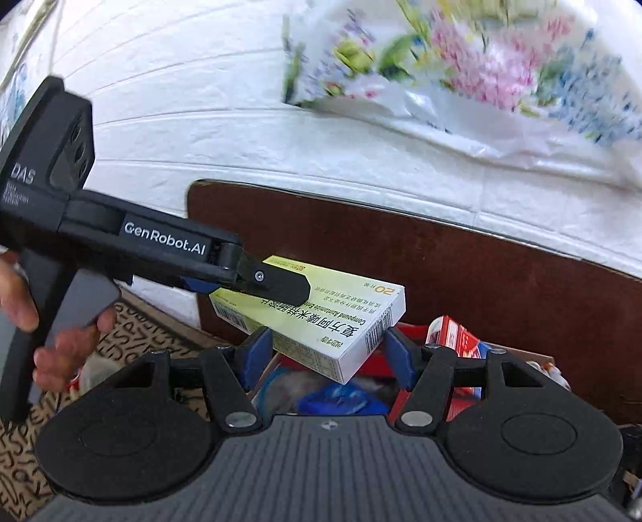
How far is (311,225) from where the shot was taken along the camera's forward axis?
1.116 feet

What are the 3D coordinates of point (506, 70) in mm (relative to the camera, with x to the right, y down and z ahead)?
(154, -164, 188)

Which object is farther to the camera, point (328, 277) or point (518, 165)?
point (518, 165)

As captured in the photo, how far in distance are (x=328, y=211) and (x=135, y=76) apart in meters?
0.421

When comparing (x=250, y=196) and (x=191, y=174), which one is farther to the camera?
(x=191, y=174)

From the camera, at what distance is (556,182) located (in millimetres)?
245

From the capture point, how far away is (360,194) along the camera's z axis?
0.328 metres

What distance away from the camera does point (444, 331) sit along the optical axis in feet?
0.780

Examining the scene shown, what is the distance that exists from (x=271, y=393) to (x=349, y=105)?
0.931 feet

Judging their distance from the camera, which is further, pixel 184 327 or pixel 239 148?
pixel 184 327

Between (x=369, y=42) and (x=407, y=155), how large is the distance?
0.414 feet

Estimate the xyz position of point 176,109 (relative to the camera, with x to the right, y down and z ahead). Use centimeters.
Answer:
(-22.6, -22.2, 36.1)

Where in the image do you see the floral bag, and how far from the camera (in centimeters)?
[461,68], 20.8 centimeters

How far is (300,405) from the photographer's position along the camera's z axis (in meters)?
0.221

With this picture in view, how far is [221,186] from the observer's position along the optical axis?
0.367 meters

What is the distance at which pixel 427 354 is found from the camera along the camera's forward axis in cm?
9.4

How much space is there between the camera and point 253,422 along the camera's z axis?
0.056m

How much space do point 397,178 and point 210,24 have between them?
334 millimetres
